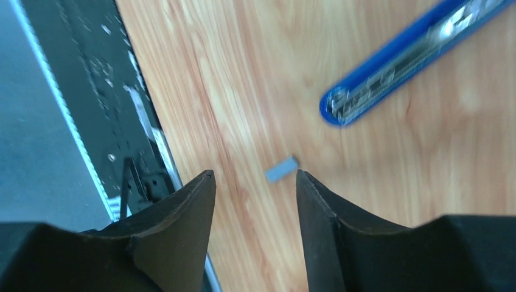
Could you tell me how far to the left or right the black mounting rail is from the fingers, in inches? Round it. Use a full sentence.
Centering the tool tip on the black mounting rail calls for a sideways translation of 6 inches to the left.
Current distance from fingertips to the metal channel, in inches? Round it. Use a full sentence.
From the fingertips, the distance to the metal channel comes to 6 inches.
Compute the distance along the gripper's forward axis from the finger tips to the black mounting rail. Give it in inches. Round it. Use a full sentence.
To be level with the black mounting rail, the gripper must still advance 5 inches.
